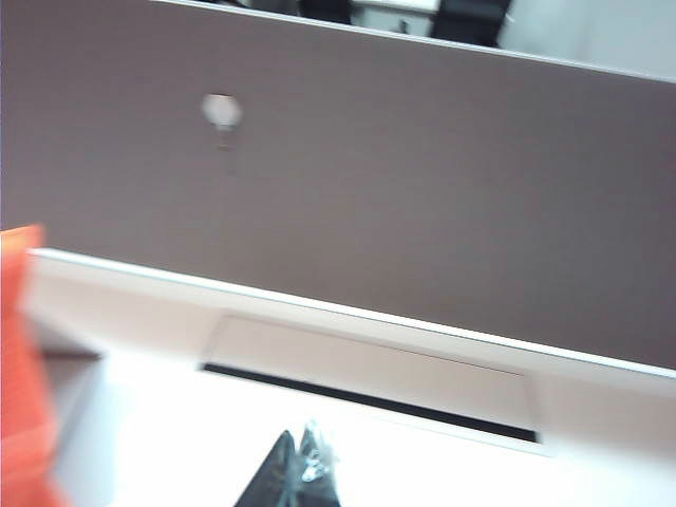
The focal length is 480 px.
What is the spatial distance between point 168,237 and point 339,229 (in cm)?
21.6

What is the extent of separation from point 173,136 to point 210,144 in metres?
0.040

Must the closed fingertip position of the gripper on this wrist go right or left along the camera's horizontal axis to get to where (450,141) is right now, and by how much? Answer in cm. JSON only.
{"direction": "right", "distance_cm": 11.3}

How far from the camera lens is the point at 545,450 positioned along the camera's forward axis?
0.495 metres

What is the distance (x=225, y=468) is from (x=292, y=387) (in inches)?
4.34

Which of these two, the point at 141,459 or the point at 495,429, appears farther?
the point at 495,429

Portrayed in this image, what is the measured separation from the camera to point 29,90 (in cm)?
50.7

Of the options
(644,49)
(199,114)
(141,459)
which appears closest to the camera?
(141,459)

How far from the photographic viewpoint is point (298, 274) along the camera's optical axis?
23.40 inches

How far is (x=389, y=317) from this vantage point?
612 mm

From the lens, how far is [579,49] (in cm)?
282.7

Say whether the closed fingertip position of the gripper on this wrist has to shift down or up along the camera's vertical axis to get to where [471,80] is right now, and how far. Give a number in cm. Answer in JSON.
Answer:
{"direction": "up", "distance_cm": 19.1}

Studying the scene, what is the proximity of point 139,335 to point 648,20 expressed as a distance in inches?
113.49

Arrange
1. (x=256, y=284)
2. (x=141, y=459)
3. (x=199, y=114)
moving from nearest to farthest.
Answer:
(x=141, y=459) → (x=199, y=114) → (x=256, y=284)

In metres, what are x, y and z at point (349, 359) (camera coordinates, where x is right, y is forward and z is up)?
(0.006, 0.565, -0.127)

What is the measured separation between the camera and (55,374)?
500 millimetres

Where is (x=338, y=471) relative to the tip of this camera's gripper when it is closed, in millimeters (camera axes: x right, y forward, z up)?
(4, 355, -168)

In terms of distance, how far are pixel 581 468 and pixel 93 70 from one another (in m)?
0.630

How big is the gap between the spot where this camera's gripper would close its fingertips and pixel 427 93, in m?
0.404

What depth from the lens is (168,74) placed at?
1.554ft

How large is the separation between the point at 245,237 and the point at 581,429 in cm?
43.2

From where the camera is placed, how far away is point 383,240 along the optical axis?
54.6 cm

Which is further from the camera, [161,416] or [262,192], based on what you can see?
[262,192]

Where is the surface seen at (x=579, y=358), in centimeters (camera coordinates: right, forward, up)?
(29.4, 60.4, -13.3)

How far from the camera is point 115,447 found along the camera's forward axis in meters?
0.447

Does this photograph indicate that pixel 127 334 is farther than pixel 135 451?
Yes

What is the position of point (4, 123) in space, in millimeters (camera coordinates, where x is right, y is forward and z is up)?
(-377, 534, 143)
